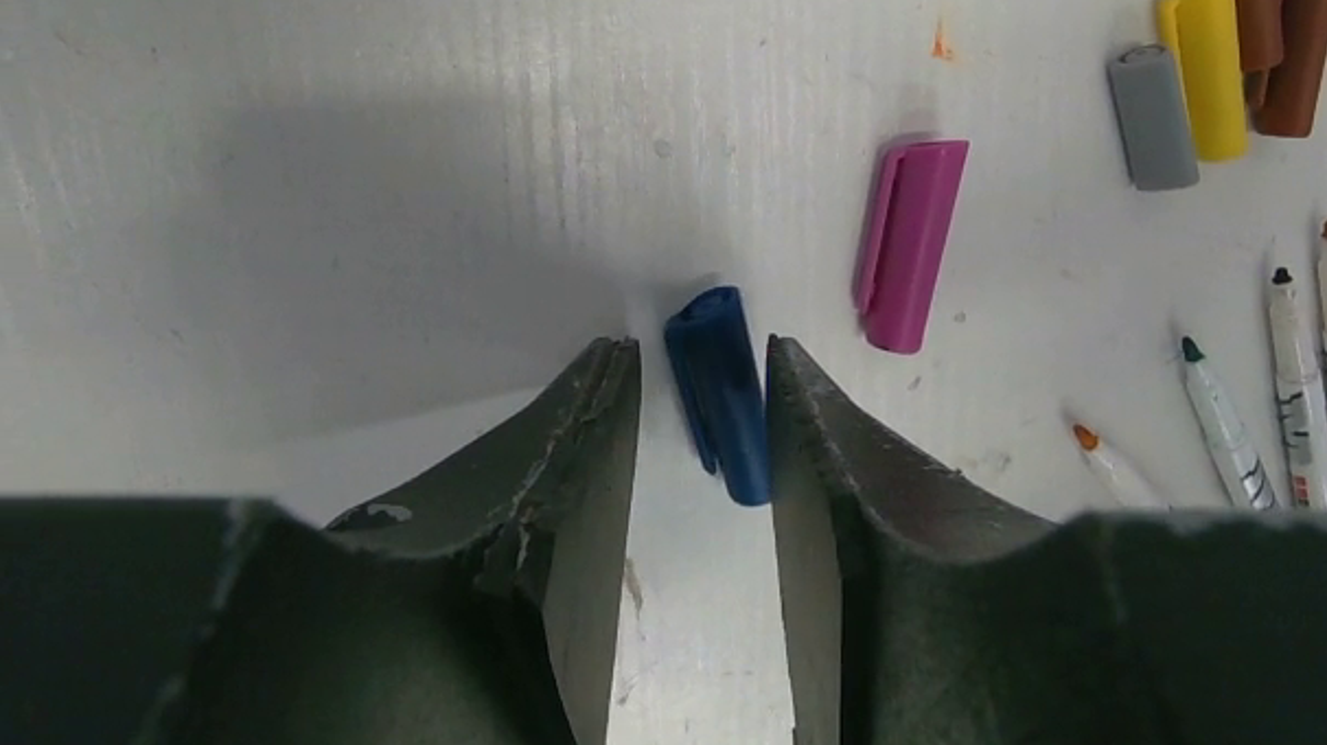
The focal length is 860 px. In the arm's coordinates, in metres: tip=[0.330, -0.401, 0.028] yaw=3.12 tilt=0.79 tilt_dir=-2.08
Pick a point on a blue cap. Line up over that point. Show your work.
Blue cap: pixel (708, 336)
Where the gripper would land: (698, 356)
Gap right in the picture ≈ 0.002 m
Gap up in the picture ≈ 0.003 m
Picture right, in the arm's axes = (cos(yaw), sin(yaw)) = (cos(3.12), sin(3.12)) = (-1.000, 0.022)
Picture up, in the arm's axes = (-sin(yaw), cos(yaw)) = (-0.022, -1.000)
Move = gap right · picture right + gap up · picture up = 0.002 · (-1.000, 0.022) + 0.003 · (-0.022, -1.000) = (-0.002, -0.003) m
Target = tip + move = (0.330, -0.401) + (-0.002, -0.003) = (0.328, -0.404) m
Distance to move = √((-0.002)² + (-0.003)²) = 0.004 m
Already lined up (within 0.02 m)? 0.004 < 0.02, so yes
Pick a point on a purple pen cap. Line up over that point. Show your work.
Purple pen cap: pixel (918, 187)
Where the gripper would land: (698, 356)
Gap right in the picture ≈ 0.043 m
Gap up in the picture ≈ 0.027 m
Picture right, in the arm's axes = (cos(yaw), sin(yaw)) = (cos(3.12), sin(3.12)) = (-1.000, 0.022)
Picture up, in the arm's axes = (-sin(yaw), cos(yaw)) = (-0.022, -1.000)
Move = gap right · picture right + gap up · picture up = 0.043 · (-1.000, 0.022) + 0.027 · (-0.022, -1.000) = (-0.044, -0.026) m
Target = tip + move = (0.330, -0.401) + (-0.044, -0.026) = (0.286, -0.427) m
Distance to move = √((-0.044)² + (-0.026)²) = 0.051 m
Already lined up (within 0.02 m)? 0.051 ≥ 0.02, so no
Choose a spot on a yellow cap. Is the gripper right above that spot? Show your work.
Yellow cap: pixel (1201, 7)
Where the gripper would land: (698, 356)
Gap right in the picture ≈ 0.113 m
Gap up in the picture ≈ 0.062 m
Picture right, in the arm's axes = (cos(yaw), sin(yaw)) = (cos(3.12), sin(3.12)) = (-1.000, 0.022)
Picture up, in the arm's axes = (-sin(yaw), cos(yaw)) = (-0.022, -1.000)
Move = gap right · picture right + gap up · picture up = 0.113 · (-1.000, 0.022) + 0.062 · (-0.022, -1.000) = (-0.114, -0.060) m
Target = tip + move = (0.330, -0.401) + (-0.114, -0.060) = (0.216, -0.461) m
Distance to move = √((-0.114)² + (-0.060)²) = 0.129 m
Lined up (within 0.02 m)? 0.129 ≥ 0.02, so no
